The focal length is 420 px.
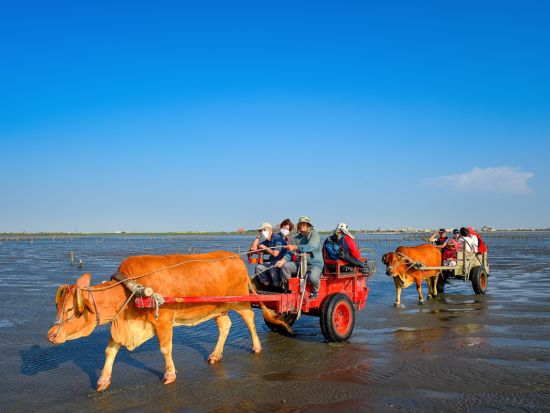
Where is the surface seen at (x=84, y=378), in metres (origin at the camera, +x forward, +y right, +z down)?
(6.21, -2.80, 2.54)

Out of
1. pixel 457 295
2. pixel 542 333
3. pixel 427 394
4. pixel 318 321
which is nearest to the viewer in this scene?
pixel 427 394

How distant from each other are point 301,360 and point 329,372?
75 cm

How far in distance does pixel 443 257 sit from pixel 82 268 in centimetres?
2025

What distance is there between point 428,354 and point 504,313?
4.80 metres

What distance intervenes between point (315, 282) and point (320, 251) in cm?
66

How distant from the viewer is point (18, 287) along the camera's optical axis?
1660 centimetres

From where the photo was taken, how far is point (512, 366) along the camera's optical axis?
6.33 metres

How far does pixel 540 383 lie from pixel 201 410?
4472mm

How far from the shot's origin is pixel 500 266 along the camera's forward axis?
2528cm

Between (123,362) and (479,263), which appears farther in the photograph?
(479,263)

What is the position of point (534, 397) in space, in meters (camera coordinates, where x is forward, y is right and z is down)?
(5.15, 3.18, 2.34)

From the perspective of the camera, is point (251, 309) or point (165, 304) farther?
point (251, 309)

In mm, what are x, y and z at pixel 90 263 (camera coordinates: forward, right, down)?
(29357, -12883, 3981)

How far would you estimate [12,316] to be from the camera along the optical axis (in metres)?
11.0

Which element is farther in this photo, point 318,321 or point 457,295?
point 457,295

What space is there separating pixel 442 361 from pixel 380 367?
3.47ft

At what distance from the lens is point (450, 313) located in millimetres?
10954

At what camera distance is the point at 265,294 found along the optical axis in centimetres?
735

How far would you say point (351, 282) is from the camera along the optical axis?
9052mm

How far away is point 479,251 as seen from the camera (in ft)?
49.8

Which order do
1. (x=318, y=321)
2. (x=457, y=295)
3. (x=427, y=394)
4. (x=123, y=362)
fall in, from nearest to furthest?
1. (x=427, y=394)
2. (x=123, y=362)
3. (x=318, y=321)
4. (x=457, y=295)

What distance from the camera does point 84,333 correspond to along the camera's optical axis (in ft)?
18.0
